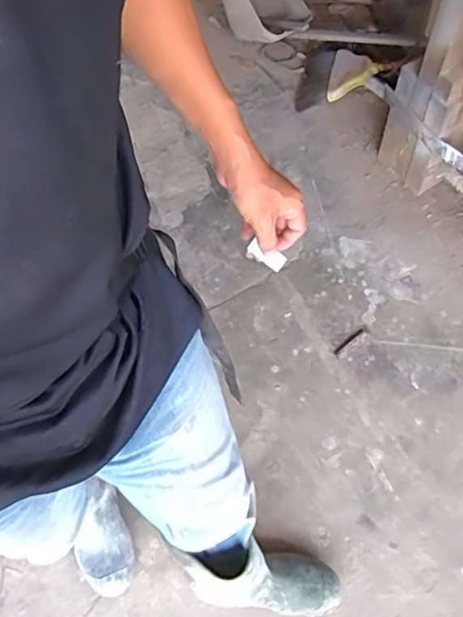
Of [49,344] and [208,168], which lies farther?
[208,168]

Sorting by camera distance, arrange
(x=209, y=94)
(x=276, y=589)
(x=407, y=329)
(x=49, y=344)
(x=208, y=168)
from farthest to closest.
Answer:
(x=208, y=168), (x=407, y=329), (x=276, y=589), (x=209, y=94), (x=49, y=344)

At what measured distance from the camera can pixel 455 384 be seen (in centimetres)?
127.3

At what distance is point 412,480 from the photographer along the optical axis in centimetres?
116.8

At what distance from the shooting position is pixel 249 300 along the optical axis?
143.9 cm

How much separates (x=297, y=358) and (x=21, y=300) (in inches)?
42.45

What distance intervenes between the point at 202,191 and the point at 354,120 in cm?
61.5

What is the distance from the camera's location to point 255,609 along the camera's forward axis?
108.3 centimetres

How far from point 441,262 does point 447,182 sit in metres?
0.249

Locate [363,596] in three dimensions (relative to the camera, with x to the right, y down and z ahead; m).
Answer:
(0.250, 0.534, 1.082)

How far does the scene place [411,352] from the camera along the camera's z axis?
1.326 m

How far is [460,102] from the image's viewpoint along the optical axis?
4.168 feet

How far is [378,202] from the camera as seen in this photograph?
154.4 centimetres

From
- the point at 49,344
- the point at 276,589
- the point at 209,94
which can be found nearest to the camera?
the point at 49,344

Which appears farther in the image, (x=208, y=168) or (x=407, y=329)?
(x=208, y=168)

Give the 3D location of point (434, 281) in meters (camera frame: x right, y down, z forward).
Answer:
(0.531, -0.073, 1.412)

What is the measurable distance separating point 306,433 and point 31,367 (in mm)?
978

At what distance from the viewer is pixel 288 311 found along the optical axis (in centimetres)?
140.3

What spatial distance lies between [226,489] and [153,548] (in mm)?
539

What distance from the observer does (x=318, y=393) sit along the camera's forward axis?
4.224 feet

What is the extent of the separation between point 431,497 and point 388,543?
129mm

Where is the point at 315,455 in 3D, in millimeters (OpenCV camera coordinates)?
(185, 315, 1227)

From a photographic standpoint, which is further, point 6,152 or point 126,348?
point 126,348
